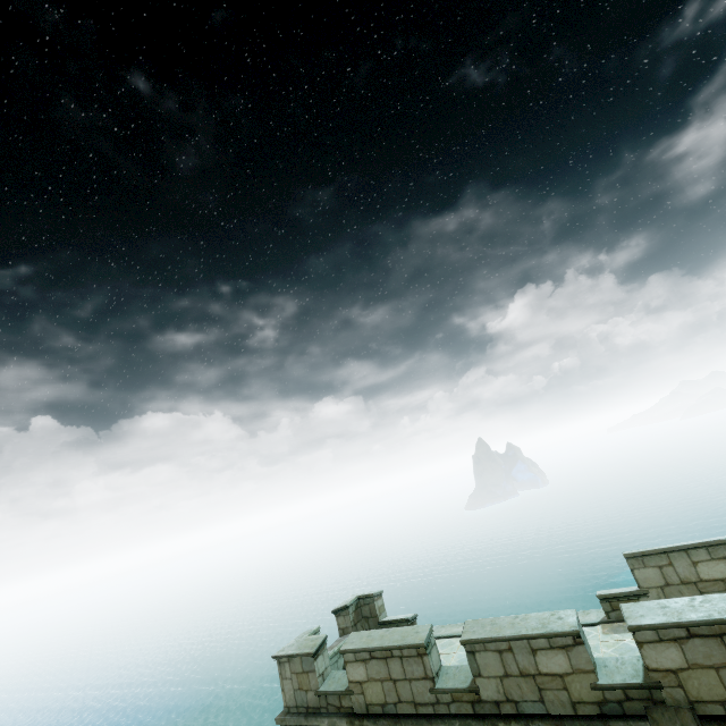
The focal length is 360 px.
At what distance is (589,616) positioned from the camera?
9.31m

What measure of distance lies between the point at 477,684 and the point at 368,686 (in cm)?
251

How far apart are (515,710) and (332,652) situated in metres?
5.42

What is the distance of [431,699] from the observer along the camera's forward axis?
741 centimetres

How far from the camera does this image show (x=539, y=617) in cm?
708

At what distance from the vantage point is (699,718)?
18.0 feet

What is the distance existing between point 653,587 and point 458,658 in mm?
5006

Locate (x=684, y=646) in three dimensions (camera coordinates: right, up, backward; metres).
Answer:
(5.10, -4.49, -5.76)

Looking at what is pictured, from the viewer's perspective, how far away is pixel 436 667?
769cm

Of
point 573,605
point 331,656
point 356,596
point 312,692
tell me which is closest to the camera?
point 312,692

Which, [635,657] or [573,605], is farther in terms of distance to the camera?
[573,605]

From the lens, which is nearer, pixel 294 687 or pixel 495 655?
pixel 495 655

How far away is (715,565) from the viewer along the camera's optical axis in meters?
8.14

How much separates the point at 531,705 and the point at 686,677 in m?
2.55

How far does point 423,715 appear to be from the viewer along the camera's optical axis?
739cm

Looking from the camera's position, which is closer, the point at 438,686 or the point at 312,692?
the point at 438,686

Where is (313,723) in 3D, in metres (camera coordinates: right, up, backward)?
(-1.14, -8.34, -8.41)

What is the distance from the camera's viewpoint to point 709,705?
18.1 ft

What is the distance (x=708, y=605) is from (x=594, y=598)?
3257 inches

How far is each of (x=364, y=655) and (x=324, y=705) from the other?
1721 mm

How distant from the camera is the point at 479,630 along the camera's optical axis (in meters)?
7.37

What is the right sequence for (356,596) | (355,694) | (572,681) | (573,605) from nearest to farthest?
1. (572,681)
2. (355,694)
3. (356,596)
4. (573,605)

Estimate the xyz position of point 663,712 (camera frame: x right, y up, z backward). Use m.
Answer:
(4.70, -5.48, -5.68)
